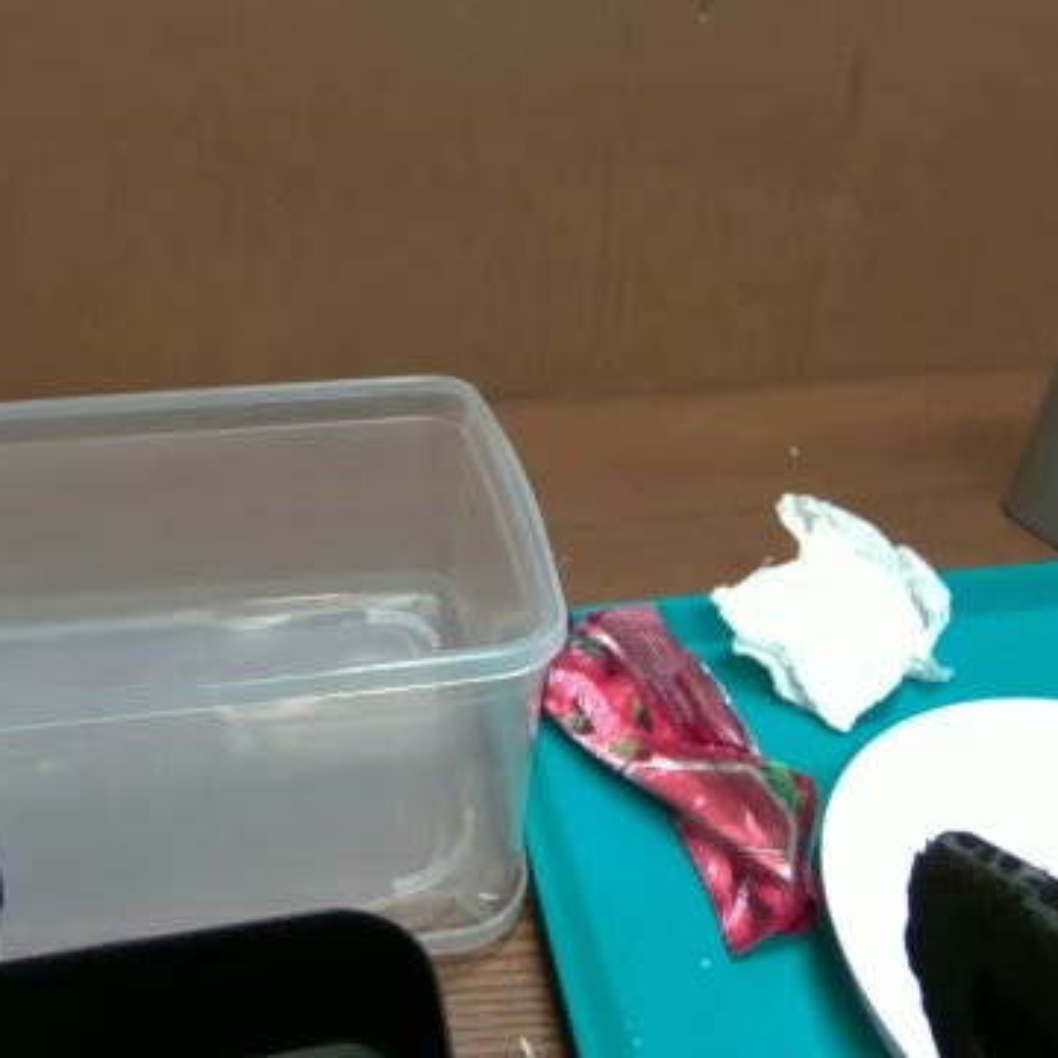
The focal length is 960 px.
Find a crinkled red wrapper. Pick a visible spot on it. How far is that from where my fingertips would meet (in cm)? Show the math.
Where the fingertips would meet: at (448, 869), depth ≈ 9.5 cm
Crinkled red wrapper: at (636, 695), depth ≈ 33.8 cm
Forward = object depth − fingertip depth = 33.8 − 9.5 = 24.3 cm
Right of the fingertips ≈ 6.4 cm
Down from the fingertips ≈ 2.4 cm
Total distance = √(forward² + right² + down²) = √(24.3² + 6.4² + 2.4²) = 25.2 cm
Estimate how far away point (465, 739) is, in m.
0.234
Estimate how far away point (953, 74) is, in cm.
55.7
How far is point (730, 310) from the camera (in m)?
0.614
